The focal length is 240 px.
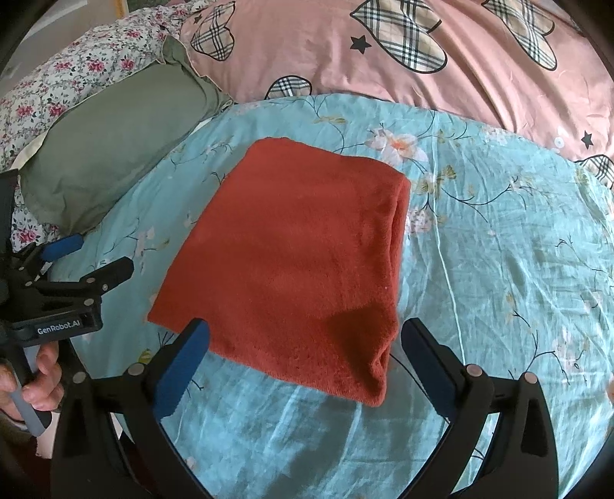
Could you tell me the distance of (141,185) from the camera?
1.405ft

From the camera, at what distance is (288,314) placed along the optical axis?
0.19m

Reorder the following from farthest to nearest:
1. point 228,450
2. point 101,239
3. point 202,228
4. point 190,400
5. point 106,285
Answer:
point 101,239, point 202,228, point 190,400, point 228,450, point 106,285

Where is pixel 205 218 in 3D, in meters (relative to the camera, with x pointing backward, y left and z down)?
(-0.259, 0.115, -0.040)

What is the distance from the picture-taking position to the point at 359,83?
0.41m

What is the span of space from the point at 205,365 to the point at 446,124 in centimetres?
53.9

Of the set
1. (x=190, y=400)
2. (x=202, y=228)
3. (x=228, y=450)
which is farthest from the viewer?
(x=202, y=228)

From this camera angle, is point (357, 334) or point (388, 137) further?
point (388, 137)

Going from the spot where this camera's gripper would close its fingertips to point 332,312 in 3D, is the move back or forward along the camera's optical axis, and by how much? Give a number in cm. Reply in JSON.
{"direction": "forward", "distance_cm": 5.5}

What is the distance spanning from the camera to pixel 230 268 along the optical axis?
0.719ft

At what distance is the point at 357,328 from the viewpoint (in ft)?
0.56

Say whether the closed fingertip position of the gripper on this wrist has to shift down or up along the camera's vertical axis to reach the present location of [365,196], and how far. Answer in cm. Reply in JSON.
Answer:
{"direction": "up", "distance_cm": 9.9}

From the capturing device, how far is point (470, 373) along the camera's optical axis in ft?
0.20

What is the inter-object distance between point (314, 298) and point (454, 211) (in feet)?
0.74

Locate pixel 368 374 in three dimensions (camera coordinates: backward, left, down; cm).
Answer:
(-14.3, -4.4, 8.4)

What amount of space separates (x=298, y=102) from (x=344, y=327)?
1.661ft

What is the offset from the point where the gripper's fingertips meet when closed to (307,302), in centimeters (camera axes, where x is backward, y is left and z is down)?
(-6.2, -0.1, 0.4)

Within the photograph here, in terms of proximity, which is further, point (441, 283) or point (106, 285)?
point (441, 283)

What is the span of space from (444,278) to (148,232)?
0.42 metres

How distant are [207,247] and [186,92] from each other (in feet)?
1.78

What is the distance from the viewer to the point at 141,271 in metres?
0.28

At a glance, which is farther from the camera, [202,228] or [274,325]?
[202,228]

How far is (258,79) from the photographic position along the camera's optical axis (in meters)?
0.49

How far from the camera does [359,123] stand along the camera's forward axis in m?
0.40

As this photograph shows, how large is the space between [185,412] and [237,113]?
62.1 cm

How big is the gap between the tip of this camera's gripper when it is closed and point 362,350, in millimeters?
59

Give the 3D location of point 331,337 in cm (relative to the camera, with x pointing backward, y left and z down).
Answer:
(-17.1, -2.1, 6.4)
